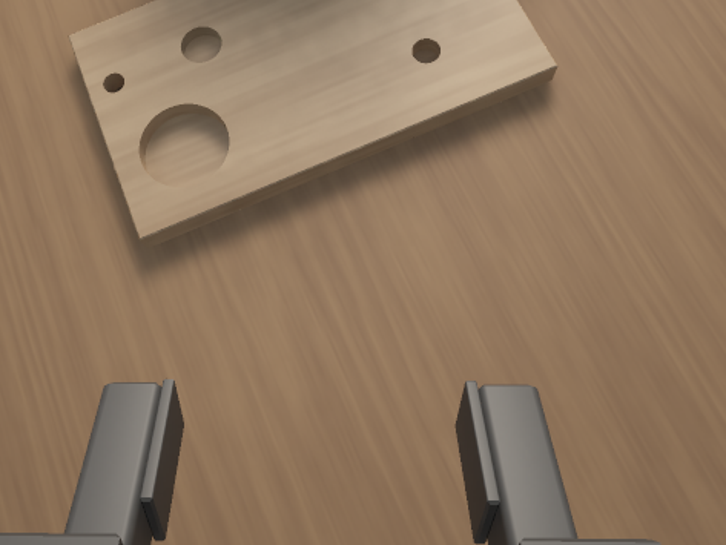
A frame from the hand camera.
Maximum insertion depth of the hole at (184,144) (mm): 7mm
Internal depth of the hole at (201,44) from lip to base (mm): 5mm
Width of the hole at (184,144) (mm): 33mm
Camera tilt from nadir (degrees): 16°
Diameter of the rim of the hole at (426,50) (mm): 10mm
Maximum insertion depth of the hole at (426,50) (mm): 7mm
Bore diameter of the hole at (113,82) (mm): 8mm
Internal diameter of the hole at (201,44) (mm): 16mm
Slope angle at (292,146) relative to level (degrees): 0°
